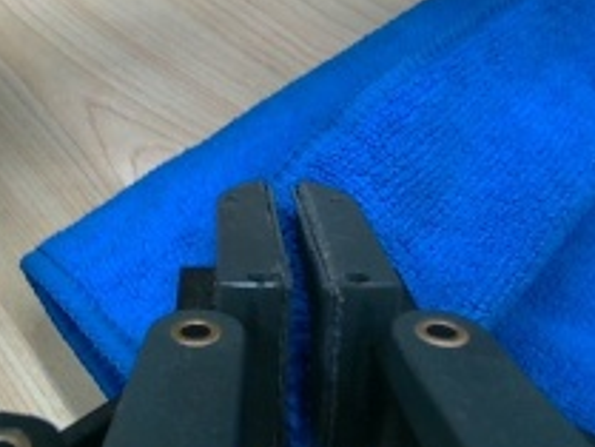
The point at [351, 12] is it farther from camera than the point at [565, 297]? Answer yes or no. yes
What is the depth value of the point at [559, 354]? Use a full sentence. Measured from the camera, the point at [559, 354] is 14.7 cm away.
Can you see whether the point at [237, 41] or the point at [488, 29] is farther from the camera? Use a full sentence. Of the point at [237, 41] and the point at [488, 29], the one farther from the camera is the point at [237, 41].
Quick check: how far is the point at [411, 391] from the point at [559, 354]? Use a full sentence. A straight line from the point at [411, 391] to the point at [559, 354] would be 9.5 cm long.
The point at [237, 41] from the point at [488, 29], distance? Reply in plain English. Straight-line distance, the point at [237, 41] to the point at [488, 29]: 9.4 cm.
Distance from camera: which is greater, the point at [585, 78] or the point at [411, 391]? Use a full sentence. Between the point at [585, 78] and the point at [411, 391], the more distant from the lens is the point at [585, 78].
